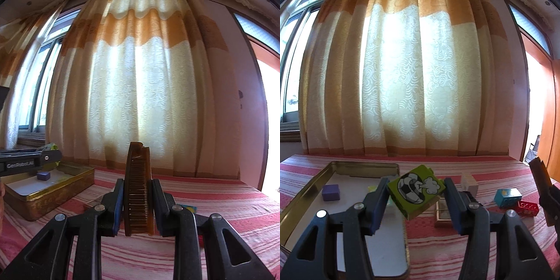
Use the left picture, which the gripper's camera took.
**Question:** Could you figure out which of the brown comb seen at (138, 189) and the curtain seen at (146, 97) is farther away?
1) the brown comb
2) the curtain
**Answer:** 2)

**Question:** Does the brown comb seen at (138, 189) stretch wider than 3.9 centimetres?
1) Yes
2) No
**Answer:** 2)

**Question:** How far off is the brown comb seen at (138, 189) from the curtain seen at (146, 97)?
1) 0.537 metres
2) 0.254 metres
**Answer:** 1)

